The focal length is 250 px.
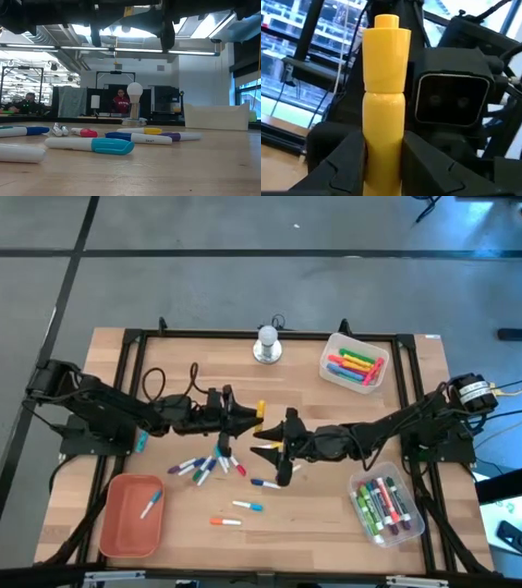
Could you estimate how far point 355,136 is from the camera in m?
0.096

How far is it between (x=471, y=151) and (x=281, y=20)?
3.200 meters

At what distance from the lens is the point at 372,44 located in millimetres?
91

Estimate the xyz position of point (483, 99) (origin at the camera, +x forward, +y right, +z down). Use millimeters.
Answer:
(169, 58, 1)

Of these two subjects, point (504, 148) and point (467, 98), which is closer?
point (467, 98)

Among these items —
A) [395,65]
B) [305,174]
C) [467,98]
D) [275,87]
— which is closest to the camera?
[395,65]

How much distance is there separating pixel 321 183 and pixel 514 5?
11.313 feet

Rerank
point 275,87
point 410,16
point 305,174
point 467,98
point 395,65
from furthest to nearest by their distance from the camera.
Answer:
point 275,87 > point 305,174 > point 410,16 > point 467,98 > point 395,65

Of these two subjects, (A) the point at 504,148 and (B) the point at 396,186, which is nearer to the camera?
(B) the point at 396,186

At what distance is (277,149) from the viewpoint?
0.554 meters

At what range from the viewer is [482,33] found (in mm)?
224

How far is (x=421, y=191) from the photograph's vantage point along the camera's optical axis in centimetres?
7.3

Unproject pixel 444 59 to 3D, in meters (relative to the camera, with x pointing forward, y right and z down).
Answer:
(0.168, 0.033, -0.025)

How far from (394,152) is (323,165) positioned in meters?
0.033

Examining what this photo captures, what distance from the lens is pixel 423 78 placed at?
0.529 ft

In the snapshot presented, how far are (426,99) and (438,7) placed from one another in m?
3.489

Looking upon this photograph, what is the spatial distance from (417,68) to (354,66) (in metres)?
0.363

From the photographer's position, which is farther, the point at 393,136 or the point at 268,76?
the point at 268,76

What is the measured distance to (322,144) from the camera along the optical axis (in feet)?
0.568

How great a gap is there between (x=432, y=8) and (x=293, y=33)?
1.805 m

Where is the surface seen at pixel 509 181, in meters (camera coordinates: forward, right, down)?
(0.146, 0.064, 0.046)

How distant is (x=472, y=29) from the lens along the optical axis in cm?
22.3

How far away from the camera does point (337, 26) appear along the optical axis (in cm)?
302.2
